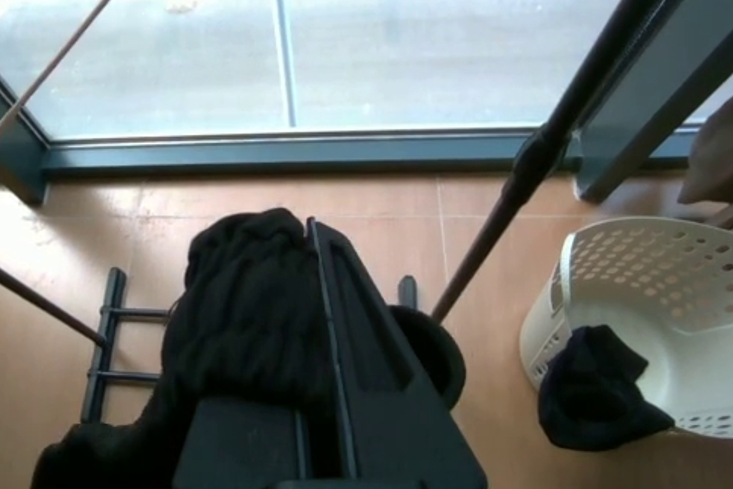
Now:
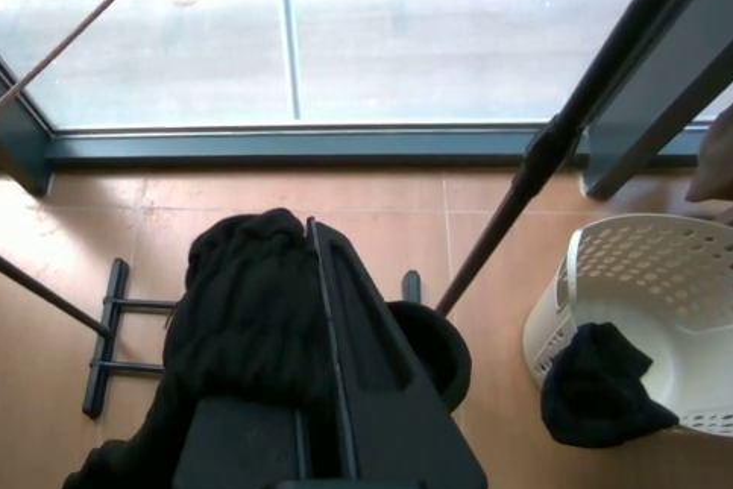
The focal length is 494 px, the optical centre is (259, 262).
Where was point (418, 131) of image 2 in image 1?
[411, 137]
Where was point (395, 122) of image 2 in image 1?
[389, 128]
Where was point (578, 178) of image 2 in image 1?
[572, 181]
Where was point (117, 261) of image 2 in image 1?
[114, 271]
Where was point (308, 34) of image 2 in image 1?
[301, 42]
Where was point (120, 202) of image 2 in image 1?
[116, 212]
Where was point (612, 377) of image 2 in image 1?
[607, 379]
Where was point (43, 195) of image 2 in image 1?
[39, 205]
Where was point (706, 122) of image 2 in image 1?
[696, 124]
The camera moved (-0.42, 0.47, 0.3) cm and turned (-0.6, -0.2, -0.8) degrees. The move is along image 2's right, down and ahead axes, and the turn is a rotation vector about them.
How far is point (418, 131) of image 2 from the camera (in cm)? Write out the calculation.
Match in image 1: (411, 137)
Lens distortion: small
Corrected for the turn = (411, 137) rotated by (0.6, 0.2, 0.8) degrees = (415, 133)
Parallax in x = 415 - 418 = -3 px, too small to triangulate
Depth by eye ≈ 131.3 cm
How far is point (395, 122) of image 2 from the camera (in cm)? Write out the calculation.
Match in image 1: (389, 128)
Lens distortion: small
Corrected for the turn = (389, 128) rotated by (0.6, 0.2, 0.8) degrees = (393, 124)
Parallax in x = 393 - 395 = -2 px, too small to triangulate
Depth by eye ≈ 132.2 cm
